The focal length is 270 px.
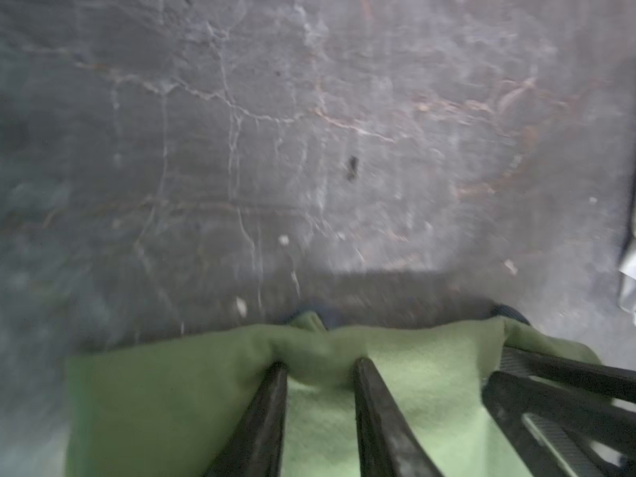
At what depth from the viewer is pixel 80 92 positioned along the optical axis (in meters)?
0.069

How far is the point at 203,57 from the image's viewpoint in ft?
0.260

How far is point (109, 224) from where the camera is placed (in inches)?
2.98

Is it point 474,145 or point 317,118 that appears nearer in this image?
point 317,118

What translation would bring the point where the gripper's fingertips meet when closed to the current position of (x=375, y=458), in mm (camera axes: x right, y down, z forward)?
(14, 3, -28)

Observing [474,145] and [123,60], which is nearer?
[123,60]

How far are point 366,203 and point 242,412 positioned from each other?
0.280ft

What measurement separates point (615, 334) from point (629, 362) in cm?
7.1

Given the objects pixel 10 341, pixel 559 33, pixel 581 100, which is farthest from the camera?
pixel 581 100

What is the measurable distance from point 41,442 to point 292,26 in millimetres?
139

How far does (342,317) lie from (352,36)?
105mm

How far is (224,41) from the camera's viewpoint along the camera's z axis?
0.081 m

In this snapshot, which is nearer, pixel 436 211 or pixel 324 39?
pixel 324 39

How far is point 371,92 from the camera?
10.6 centimetres

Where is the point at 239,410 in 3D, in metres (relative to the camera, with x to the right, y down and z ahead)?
(-0.027, 0.054, 0.092)

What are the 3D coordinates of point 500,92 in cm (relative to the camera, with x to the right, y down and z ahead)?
(9.9, -7.4, 14.1)

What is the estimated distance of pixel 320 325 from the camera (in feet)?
0.350

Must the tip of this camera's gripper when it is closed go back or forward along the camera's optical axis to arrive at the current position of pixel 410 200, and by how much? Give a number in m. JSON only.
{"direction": "forward", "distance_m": 0.028}

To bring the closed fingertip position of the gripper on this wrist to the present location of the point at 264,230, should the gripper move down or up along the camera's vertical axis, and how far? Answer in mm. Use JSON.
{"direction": "up", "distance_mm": 51}

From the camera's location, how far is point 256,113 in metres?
0.088

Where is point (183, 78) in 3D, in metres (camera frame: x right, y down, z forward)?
(-0.040, -0.044, 0.078)

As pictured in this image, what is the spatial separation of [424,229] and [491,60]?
0.296ft

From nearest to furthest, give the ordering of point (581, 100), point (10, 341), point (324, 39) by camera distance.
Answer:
point (10, 341) → point (324, 39) → point (581, 100)

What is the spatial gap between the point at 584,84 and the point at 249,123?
233 millimetres

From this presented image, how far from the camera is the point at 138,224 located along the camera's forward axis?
0.258ft

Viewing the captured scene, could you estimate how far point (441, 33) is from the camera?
0.385 ft

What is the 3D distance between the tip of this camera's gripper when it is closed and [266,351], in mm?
22
